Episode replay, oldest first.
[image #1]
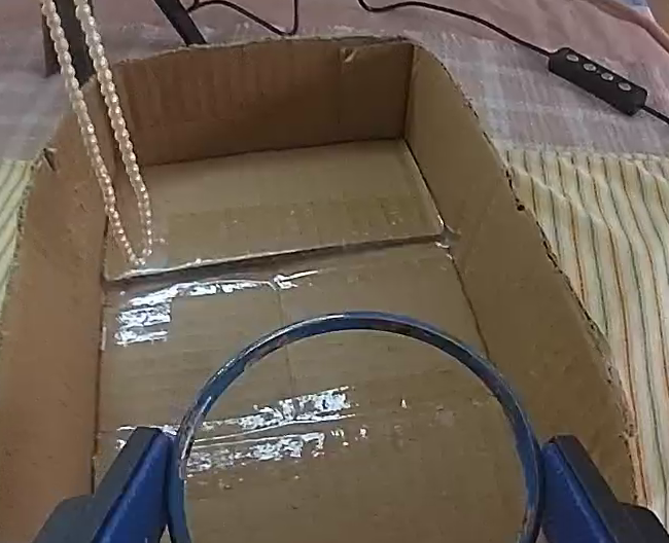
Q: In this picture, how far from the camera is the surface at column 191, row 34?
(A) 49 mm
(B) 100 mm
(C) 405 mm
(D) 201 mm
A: C
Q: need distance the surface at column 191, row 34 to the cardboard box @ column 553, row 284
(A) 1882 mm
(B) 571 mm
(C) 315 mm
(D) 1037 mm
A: C
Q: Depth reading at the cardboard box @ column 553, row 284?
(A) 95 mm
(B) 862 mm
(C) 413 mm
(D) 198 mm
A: D
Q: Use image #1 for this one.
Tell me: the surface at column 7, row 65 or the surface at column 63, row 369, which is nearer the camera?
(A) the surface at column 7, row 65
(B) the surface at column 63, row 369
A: B
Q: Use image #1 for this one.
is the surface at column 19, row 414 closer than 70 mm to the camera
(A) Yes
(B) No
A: B
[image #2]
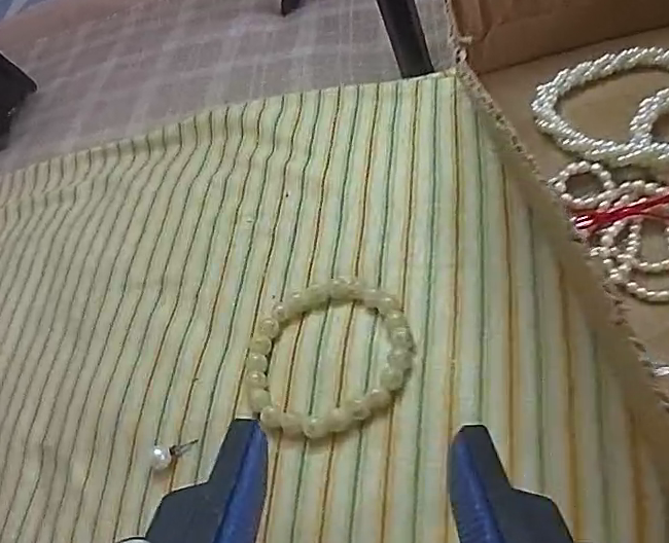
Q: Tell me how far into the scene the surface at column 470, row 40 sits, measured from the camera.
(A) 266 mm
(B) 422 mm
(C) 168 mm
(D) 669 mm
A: A
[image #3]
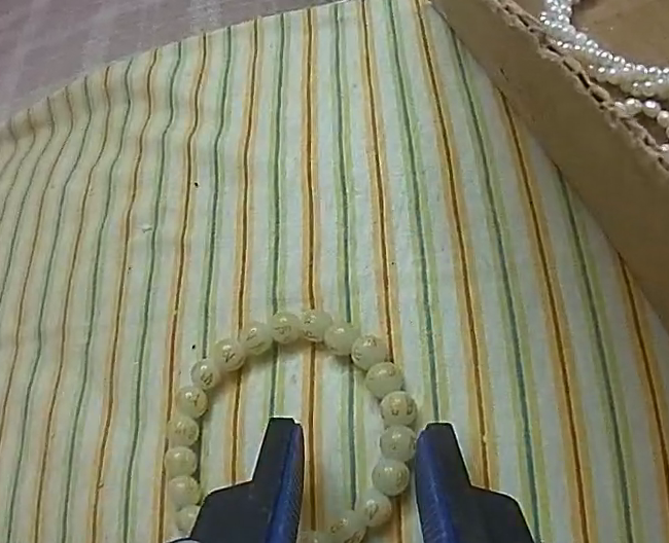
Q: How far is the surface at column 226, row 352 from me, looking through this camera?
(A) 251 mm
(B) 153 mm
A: B
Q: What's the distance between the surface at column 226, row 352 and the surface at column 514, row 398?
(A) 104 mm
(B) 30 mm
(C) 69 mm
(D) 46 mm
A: C
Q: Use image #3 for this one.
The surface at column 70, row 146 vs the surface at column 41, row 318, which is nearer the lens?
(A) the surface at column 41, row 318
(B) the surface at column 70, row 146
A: A
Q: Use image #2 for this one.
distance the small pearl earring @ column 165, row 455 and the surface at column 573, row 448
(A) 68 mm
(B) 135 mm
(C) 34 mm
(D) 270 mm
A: B
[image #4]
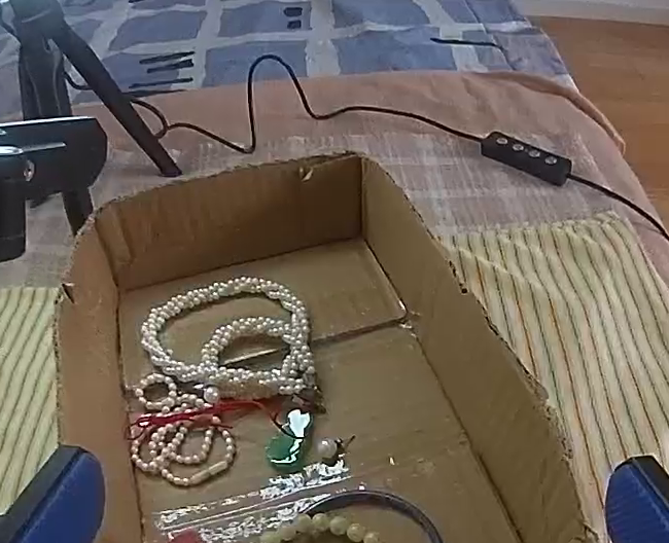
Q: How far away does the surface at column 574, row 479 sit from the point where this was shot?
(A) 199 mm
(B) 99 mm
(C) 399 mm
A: A
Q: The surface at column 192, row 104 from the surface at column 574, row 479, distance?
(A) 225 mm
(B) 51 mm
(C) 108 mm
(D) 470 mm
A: D
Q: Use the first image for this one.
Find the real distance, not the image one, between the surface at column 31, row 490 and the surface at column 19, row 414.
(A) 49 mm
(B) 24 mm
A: B
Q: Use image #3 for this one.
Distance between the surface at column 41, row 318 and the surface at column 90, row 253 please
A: 25 mm
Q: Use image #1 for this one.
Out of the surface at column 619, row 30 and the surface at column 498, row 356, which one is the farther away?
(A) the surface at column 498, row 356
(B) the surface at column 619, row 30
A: B
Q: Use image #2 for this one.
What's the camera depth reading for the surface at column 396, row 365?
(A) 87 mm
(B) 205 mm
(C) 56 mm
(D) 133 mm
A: B
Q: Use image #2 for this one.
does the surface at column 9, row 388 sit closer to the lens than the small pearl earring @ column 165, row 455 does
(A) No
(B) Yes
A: A
